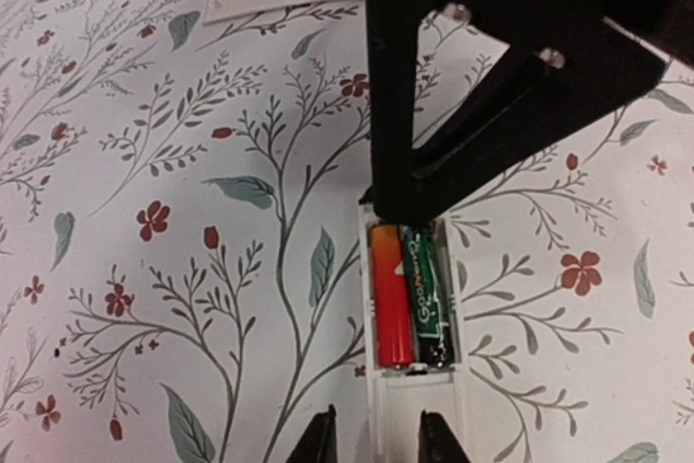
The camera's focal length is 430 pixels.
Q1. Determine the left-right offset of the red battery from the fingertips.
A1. 4 mm right

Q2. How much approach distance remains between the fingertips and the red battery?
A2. 33 mm

